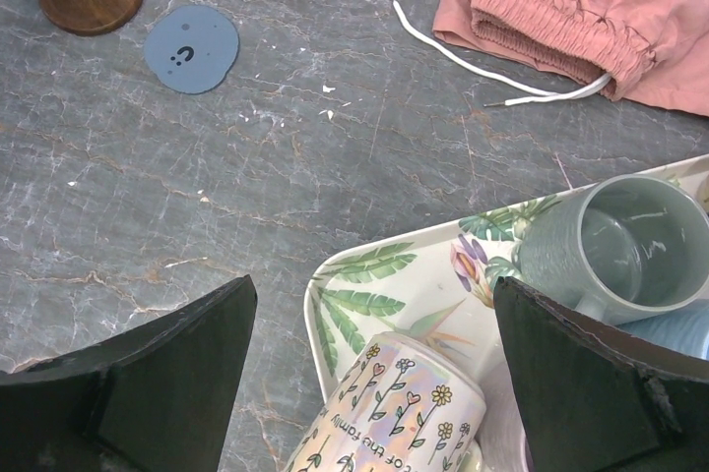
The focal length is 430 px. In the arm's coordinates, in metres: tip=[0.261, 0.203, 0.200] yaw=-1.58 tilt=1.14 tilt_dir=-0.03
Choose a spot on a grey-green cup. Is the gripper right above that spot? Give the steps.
Grey-green cup: pixel (618, 248)
Spot straight below the gripper: (364, 318)
Error right in the image ~ 0.201 m
Error up in the image ~ 0.054 m
Image right, in the arm's axes = (cos(yaw), sin(yaw)) = (cos(-1.58), sin(-1.58)) = (-0.009, -1.000)
Image up, in the arm's axes = (-sin(yaw), cos(yaw)) = (1.000, -0.009)
Move = error right * image right + error up * image up = 0.201 * (-0.009, -1.000) + 0.054 * (1.000, -0.009) = (0.052, -0.201) m
New position = tip + move = (0.261, 0.203) + (0.052, -0.201) = (0.313, 0.002) m
Length of the move = sqrt(0.052**2 + (-0.201)**2) = 0.208 m
Lined up (within 0.02 m)? 0.208 >= 0.02, so no
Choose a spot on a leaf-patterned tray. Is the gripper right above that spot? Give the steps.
Leaf-patterned tray: pixel (407, 284)
Spot straight below the gripper: (364, 318)
Error right in the image ~ 0.033 m
Error up in the image ~ 0.026 m
Image right, in the arm's axes = (cos(yaw), sin(yaw)) = (cos(-1.58), sin(-1.58)) = (-0.009, -1.000)
Image up, in the arm's axes = (-sin(yaw), cos(yaw)) = (1.000, -0.009)
Move = error right * image right + error up * image up = 0.033 * (-0.009, -1.000) + 0.026 * (1.000, -0.009) = (0.026, -0.033) m
New position = tip + move = (0.261, 0.203) + (0.026, -0.033) = (0.287, 0.170) m
Length of the move = sqrt(0.026**2 + (-0.033)**2) = 0.042 m
Lined up (within 0.02 m)? 0.042 >= 0.02, so no
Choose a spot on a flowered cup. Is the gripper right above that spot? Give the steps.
Flowered cup: pixel (399, 420)
Spot straight below the gripper: (364, 318)
Error right in the image ~ 0.018 m
Error up in the image ~ -0.060 m
Image right, in the arm's axes = (cos(yaw), sin(yaw)) = (cos(-1.58), sin(-1.58)) = (-0.009, -1.000)
Image up, in the arm's axes = (-sin(yaw), cos(yaw)) = (1.000, -0.009)
Move = error right * image right + error up * image up = 0.018 * (-0.009, -1.000) + (-0.060) * (1.000, -0.009) = (-0.060, -0.017) m
New position = tip + move = (0.261, 0.203) + (-0.060, -0.017) = (0.201, 0.186) m
Length of the move = sqrt((-0.060)**2 + (-0.017)**2) = 0.062 m
Lined up (within 0.02 m)? 0.062 >= 0.02, so no
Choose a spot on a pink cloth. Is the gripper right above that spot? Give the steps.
Pink cloth: pixel (688, 53)
Spot straight below the gripper: (364, 318)
Error right in the image ~ 0.287 m
Error up in the image ~ 0.232 m
Image right, in the arm's axes = (cos(yaw), sin(yaw)) = (cos(-1.58), sin(-1.58)) = (-0.009, -1.000)
Image up, in the arm's axes = (-sin(yaw), cos(yaw)) = (1.000, -0.009)
Move = error right * image right + error up * image up = 0.287 * (-0.009, -1.000) + 0.232 * (1.000, -0.009) = (0.229, -0.289) m
New position = tip + move = (0.261, 0.203) + (0.229, -0.289) = (0.490, -0.086) m
Length of the move = sqrt(0.229**2 + (-0.289)**2) = 0.369 m
Lined up (within 0.02 m)? 0.369 >= 0.02, so no
